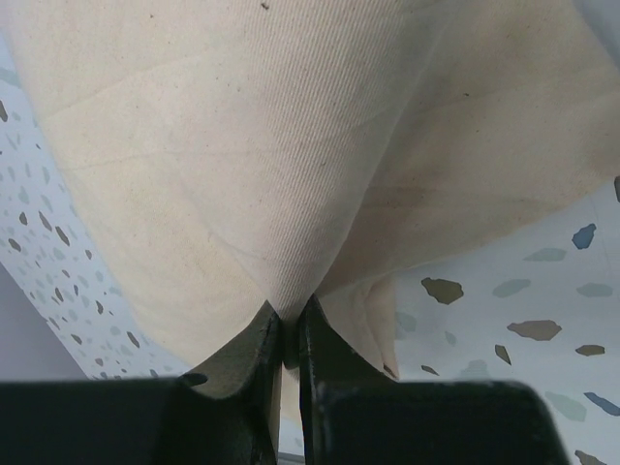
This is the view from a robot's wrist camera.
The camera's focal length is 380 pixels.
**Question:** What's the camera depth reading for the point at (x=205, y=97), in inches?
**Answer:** About 5.0 in

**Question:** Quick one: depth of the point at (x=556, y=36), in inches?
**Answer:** About 4.6 in

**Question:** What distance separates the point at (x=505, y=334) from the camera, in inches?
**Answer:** About 7.1 in

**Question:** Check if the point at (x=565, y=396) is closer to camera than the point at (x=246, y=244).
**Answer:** Nope

